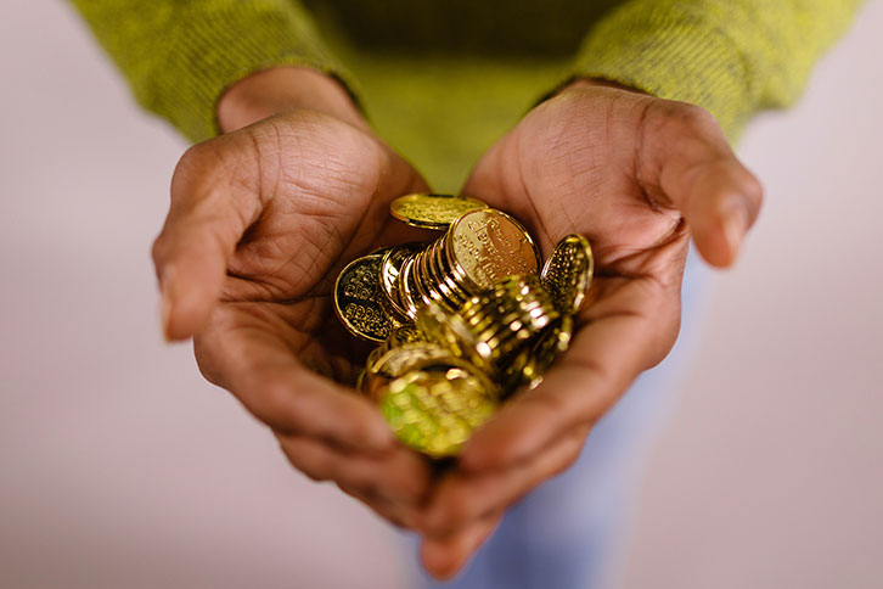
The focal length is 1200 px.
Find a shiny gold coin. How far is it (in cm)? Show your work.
Location: (436, 410)
Edge pixels: (382, 411), (495, 408)
Size in the image = √((495 − 382)² + (411 − 408)²) = 113 px
Physical size ≈ 3.3 cm
Depth = focal length × physical size ÷ size in the image = 1200 × 3.3 ÷ 113 = 35.0 cm
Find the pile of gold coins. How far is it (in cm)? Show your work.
Location: (459, 318)
Edge pixels: (383, 415), (529, 235)
Size in the image = √((529 − 383)² + (415 − 235)²) = 232 px
Physical size ≈ 7.3 cm
Depth = focal length × physical size ÷ size in the image = 1200 × 7.3 ÷ 232 = 37.8 cm
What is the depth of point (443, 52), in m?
0.527
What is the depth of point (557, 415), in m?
0.322
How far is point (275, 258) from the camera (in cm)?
38.9
